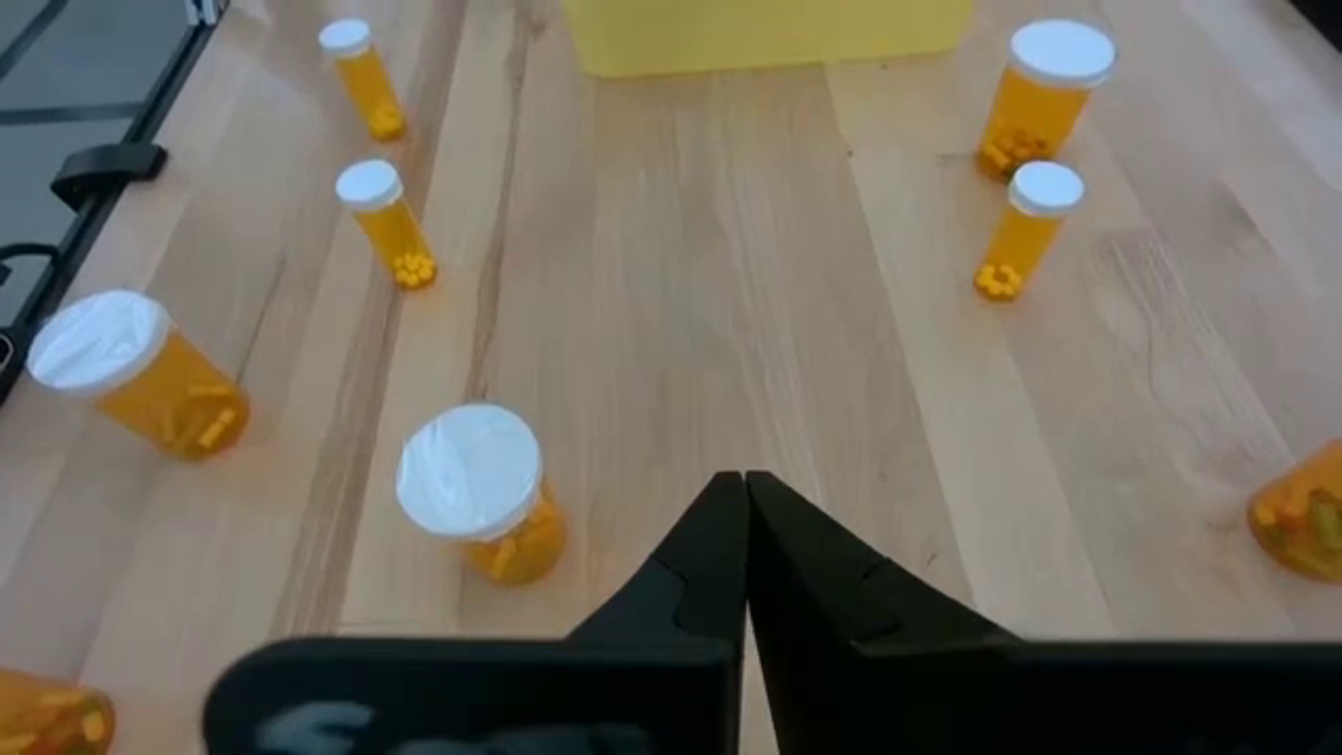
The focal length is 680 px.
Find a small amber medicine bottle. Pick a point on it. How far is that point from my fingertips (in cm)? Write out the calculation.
Where the fingertips would meet: at (741, 493), depth ≈ 10.9 cm
Small amber medicine bottle: at (1064, 53), depth ≈ 30.6 cm
Ahead = object depth − fingertip depth = 30.6 − 10.9 = 19.7 cm
Right of the fingertips ≈ 16.6 cm
Down from the fingertips ≈ -16.6 cm
Total distance = √(ahead² + right² + down²) = √(19.7² + 16.6² + (-16.6)²) = 30.6 cm
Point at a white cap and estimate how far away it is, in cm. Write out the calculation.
Location: (468, 479)
Opposite edges: (399, 472), (539, 472)
Size in the image = 539 − 399 = 140 px
Actual size ≈ 4.5 cm
Depth = focal length × actual size / size in the image = 680 × 4.5 / 140 = 21.9 cm
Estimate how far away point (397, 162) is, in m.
0.392
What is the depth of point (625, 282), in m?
0.333
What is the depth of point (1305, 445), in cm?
26.7
